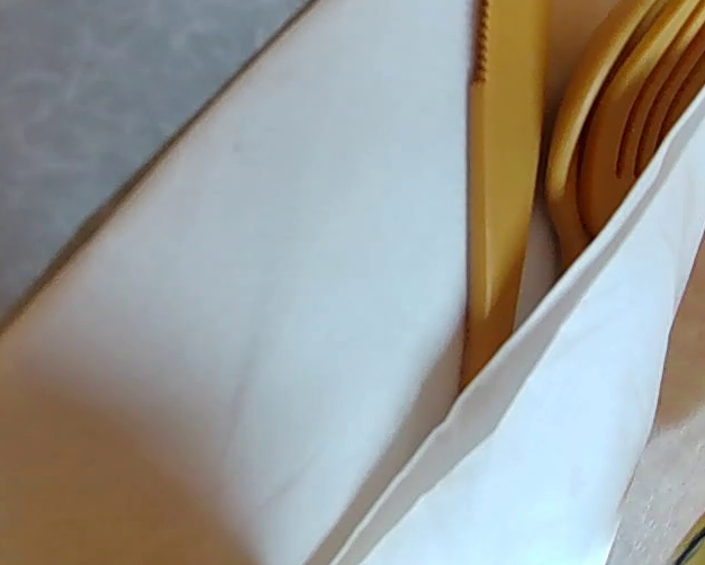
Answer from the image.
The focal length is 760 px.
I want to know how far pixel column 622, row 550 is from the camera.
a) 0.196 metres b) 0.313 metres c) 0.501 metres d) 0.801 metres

a

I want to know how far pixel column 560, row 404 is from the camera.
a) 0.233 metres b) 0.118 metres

b

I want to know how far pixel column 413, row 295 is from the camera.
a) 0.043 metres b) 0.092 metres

b

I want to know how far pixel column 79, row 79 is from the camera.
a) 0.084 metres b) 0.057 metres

b

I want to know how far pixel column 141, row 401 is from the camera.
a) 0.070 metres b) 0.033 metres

a

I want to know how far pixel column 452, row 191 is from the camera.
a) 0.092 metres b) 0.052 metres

a

